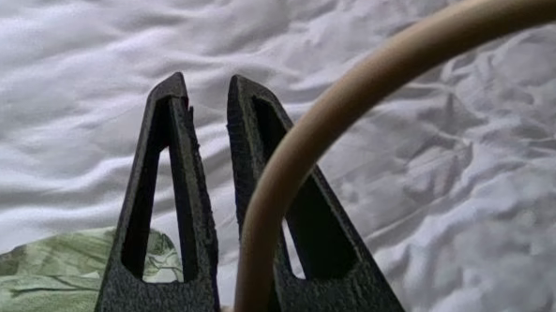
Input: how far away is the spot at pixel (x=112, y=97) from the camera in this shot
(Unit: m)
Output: 0.572 metres
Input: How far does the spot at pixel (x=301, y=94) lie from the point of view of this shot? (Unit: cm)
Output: 63.8 centimetres
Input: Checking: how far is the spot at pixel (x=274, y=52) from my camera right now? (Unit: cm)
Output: 64.8 centimetres
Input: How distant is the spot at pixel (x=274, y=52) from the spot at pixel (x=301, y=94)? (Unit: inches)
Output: 2.1 inches
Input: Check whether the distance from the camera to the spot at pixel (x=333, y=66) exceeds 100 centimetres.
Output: no
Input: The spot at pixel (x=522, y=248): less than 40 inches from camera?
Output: yes
